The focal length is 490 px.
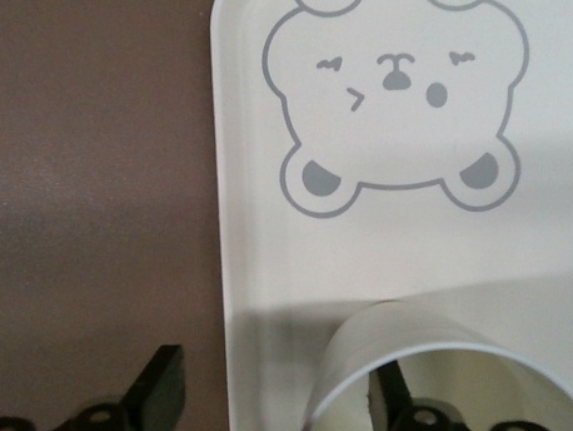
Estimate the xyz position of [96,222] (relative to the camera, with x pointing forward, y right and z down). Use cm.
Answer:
(20.0, -7.7, 0.3)

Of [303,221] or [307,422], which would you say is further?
[303,221]

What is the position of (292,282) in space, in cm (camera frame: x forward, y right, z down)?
(19.4, 0.2, 2.6)

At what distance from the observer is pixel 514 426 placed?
0.347 ft

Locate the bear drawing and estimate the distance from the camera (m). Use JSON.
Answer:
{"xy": [395, 104], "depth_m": 0.187}

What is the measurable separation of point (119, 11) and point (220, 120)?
0.064 m

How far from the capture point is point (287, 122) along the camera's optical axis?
0.190 meters

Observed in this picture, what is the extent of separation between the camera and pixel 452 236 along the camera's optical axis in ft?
0.619

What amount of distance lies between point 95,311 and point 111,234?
3.2 centimetres

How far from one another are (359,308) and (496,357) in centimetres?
5.3

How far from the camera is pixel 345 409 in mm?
194

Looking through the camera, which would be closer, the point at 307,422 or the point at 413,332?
the point at 307,422

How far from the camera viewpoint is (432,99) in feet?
0.610

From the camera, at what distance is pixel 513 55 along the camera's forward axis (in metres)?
0.183

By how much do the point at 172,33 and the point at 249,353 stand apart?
132 millimetres

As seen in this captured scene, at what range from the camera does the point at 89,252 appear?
0.201 metres

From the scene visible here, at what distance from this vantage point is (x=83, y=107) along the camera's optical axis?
0.650 feet

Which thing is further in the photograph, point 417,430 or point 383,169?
point 383,169
